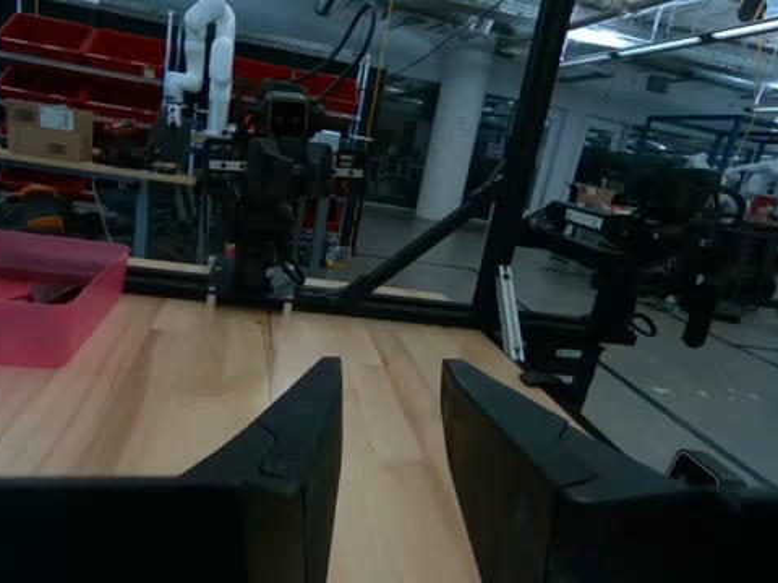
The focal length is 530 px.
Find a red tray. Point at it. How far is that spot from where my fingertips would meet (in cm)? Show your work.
Where the fingertips would meet: pixel (404, 387), depth ≈ 11.0 cm
Red tray: pixel (33, 34), depth ≈ 354.1 cm
Forward = object depth - fingertip depth = 354.1 - 11.0 = 343.1 cm
Right of the fingertips ≈ -220.8 cm
Down from the fingertips ≈ -180.4 cm
Distance = √(forward² + right² + down²) = √(343.1² + (-220.8)² + (-180.4)²) = 446.1 cm
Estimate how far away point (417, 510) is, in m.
0.39
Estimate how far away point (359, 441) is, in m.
0.46
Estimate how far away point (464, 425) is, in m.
0.09
